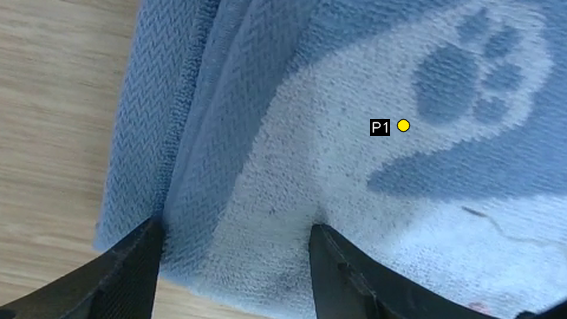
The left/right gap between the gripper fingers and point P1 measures 4.8 cm to the right.
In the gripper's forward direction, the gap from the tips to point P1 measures 1.5 cm.
